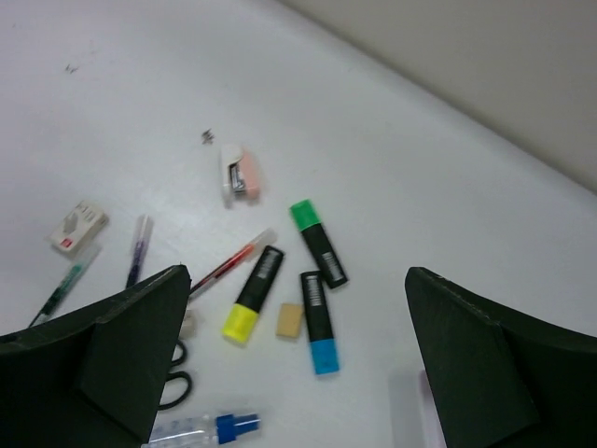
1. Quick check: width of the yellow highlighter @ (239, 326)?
About 2.4 cm.
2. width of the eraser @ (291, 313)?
About 2.4 cm.
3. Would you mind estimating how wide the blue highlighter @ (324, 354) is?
About 2.4 cm.
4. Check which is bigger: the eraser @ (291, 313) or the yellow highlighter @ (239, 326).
The yellow highlighter.
